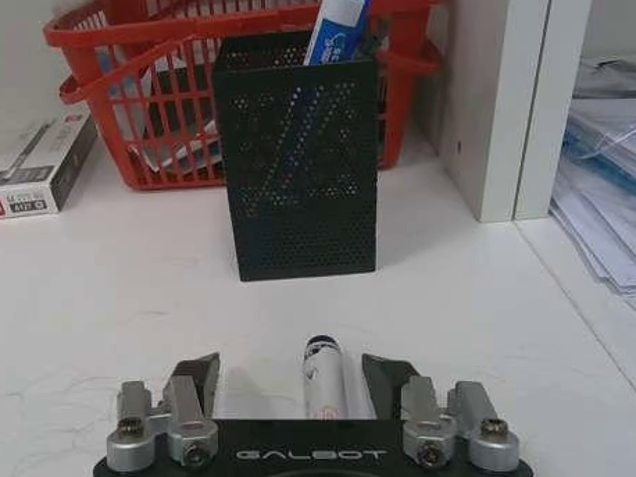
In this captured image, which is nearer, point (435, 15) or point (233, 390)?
point (233, 390)

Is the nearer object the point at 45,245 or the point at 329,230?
the point at 329,230

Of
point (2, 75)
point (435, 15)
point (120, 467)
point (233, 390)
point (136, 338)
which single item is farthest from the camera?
point (2, 75)

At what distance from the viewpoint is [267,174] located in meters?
0.25

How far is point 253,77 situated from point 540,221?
18.8 cm

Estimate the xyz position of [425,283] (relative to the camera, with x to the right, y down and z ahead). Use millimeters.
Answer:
(53, 23, 279)

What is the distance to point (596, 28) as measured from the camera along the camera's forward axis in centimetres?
50.6

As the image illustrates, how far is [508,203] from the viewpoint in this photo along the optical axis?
319mm

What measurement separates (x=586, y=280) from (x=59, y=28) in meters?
0.34

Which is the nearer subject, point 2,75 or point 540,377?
point 540,377

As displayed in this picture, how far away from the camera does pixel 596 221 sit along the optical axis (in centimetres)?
29.9

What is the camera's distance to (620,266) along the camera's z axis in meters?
0.27

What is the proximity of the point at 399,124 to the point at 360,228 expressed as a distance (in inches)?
4.81

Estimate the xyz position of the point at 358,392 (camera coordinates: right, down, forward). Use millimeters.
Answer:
(16, 62, 221)

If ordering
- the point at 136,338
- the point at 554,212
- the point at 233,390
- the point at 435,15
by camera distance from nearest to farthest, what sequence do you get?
the point at 233,390
the point at 136,338
the point at 554,212
the point at 435,15

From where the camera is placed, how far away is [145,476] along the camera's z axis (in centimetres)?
11.6

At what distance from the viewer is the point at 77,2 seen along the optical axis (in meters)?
0.45

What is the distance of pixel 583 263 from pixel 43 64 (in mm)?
461

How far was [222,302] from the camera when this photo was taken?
0.27 metres

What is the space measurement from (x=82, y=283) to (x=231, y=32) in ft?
0.53

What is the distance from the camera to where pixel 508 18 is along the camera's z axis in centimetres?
26.5

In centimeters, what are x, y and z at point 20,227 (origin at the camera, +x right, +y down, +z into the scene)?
(-20.0, -0.8, 34.8)

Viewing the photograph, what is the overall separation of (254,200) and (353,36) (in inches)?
3.38
